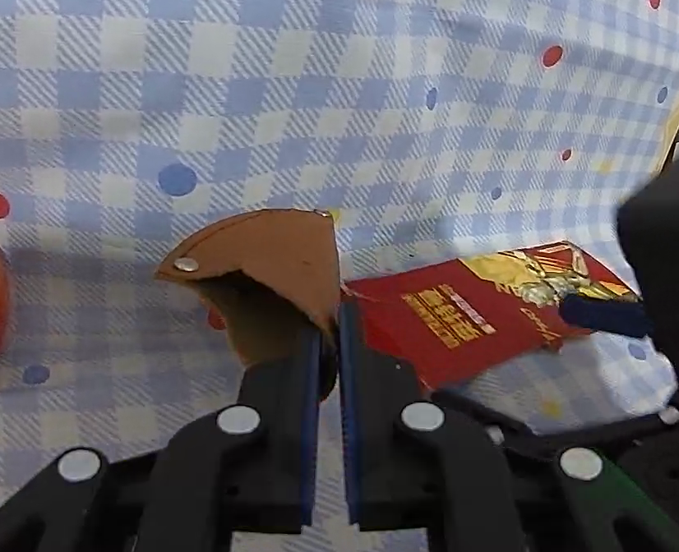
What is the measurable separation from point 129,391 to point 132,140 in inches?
3.78

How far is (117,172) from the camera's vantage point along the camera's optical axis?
0.580 feet

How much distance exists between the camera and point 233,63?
162mm

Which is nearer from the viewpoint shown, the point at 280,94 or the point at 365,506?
the point at 365,506

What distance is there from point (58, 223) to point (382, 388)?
0.161 m

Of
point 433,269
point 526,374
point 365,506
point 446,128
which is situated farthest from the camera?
point 433,269

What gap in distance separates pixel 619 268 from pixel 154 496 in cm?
38.0

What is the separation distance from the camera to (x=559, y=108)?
0.289m

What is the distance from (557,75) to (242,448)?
0.281m

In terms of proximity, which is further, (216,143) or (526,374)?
(526,374)

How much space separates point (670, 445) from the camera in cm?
12.1

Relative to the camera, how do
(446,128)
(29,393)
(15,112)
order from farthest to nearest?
(446,128) → (29,393) → (15,112)

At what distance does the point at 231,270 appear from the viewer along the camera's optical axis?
136mm

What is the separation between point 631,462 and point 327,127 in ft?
0.561

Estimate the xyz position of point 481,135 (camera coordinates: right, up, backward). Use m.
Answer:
(0.082, 0.079, -0.274)

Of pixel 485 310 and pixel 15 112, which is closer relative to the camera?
pixel 15 112

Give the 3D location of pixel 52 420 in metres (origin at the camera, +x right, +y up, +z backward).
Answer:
(-0.105, -0.058, -0.162)

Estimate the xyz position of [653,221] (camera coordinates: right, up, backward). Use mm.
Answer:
(70, 10, -97)

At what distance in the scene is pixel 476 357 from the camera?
0.760ft

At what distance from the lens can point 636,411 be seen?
230 mm

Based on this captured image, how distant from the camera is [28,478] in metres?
0.143

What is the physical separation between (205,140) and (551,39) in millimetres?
201

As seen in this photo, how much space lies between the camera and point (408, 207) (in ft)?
0.920
